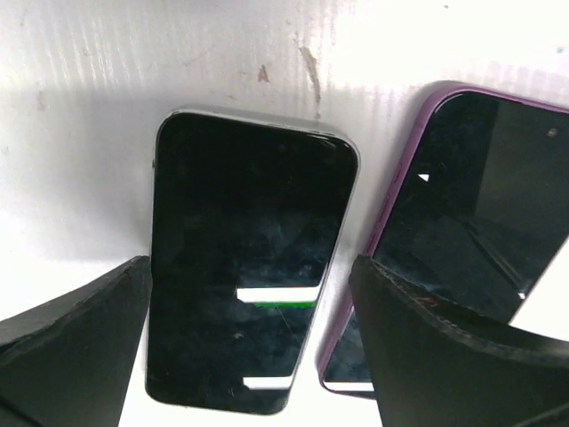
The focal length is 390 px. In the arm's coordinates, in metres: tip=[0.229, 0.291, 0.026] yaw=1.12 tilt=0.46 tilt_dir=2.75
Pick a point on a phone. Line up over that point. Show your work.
Phone: at (511, 159)
Where the gripper would land: (254, 256)
Error right in the image ≈ 0.092 m
Error up in the image ≈ 0.040 m
Image right, in the arm's axes = (cos(yaw), sin(yaw)) = (cos(1.12), sin(1.12)) = (0.436, 0.900)
Image up, in the arm's axes = (-sin(yaw), cos(yaw)) = (-0.900, 0.436)
Move = error right · image right + error up · image up = 0.092 · (0.436, 0.900) + 0.040 · (-0.900, 0.436) = (0.004, 0.100) m
Goal = tip + move = (0.229, 0.291) + (0.004, 0.100) = (0.233, 0.391) m
Length of the move = √(0.004² + 0.100²) = 0.100 m
Lined up to begin with (within 0.02 m)? 0.100 ≥ 0.02, so no
